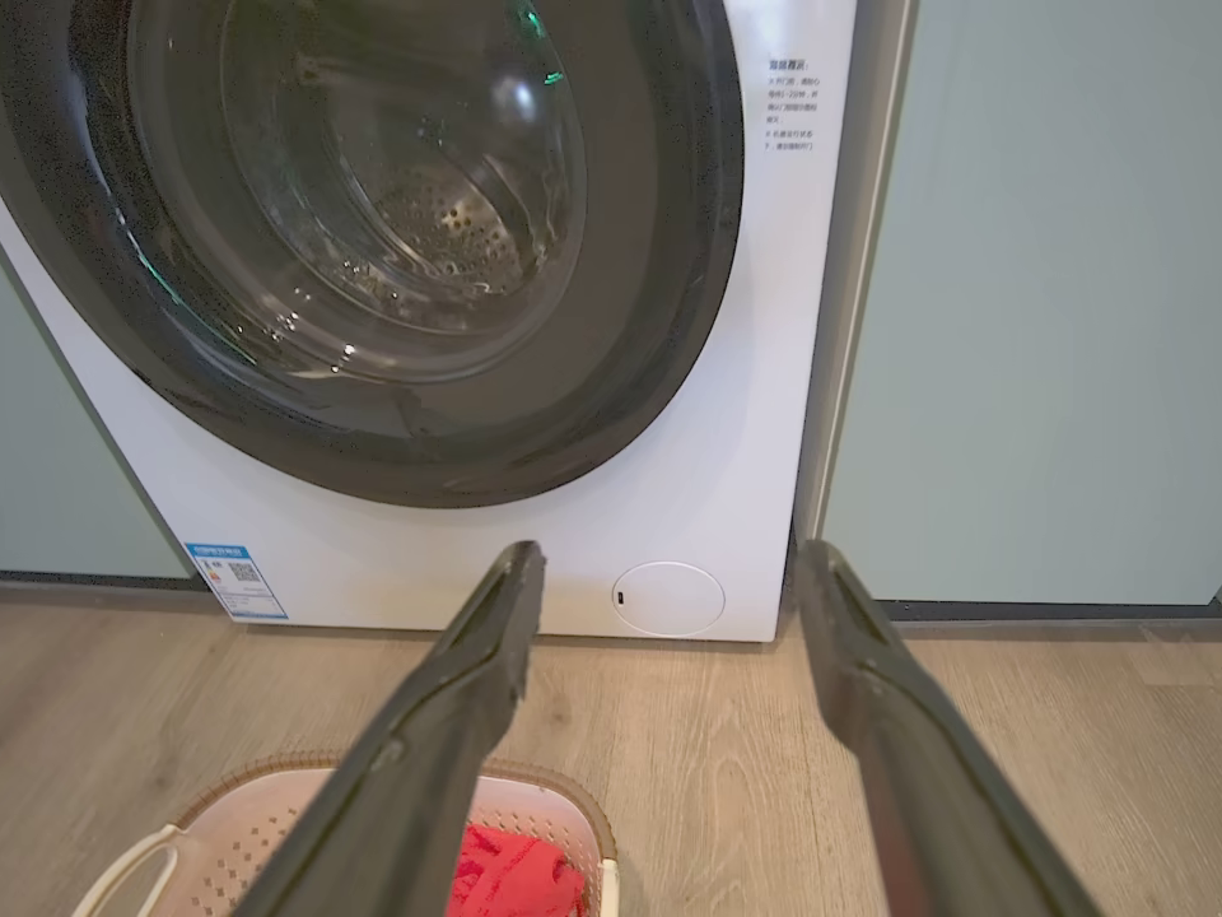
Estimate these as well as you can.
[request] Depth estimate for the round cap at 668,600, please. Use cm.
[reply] The depth is 62.9 centimeters.
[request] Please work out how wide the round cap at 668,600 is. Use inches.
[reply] Roughly 4.3 inches.
